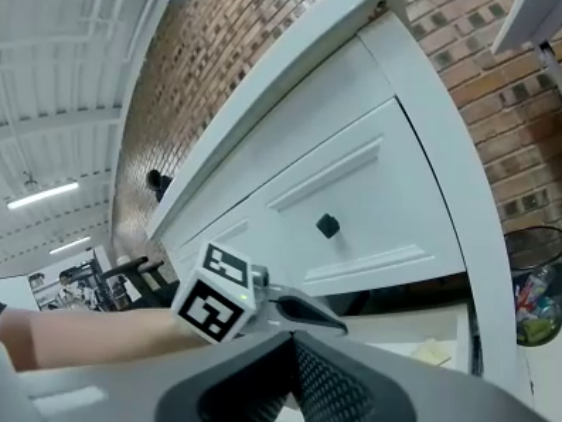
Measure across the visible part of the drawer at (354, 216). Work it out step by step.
Physical span: about 21.6 cm
Endpoints: (319, 146), (388, 285)
Span in the image = sqrt((388 - 319)^2 + (285 - 146)^2) = 155 px
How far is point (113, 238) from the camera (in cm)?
382.8
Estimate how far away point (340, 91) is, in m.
0.24
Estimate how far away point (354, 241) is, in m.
0.30
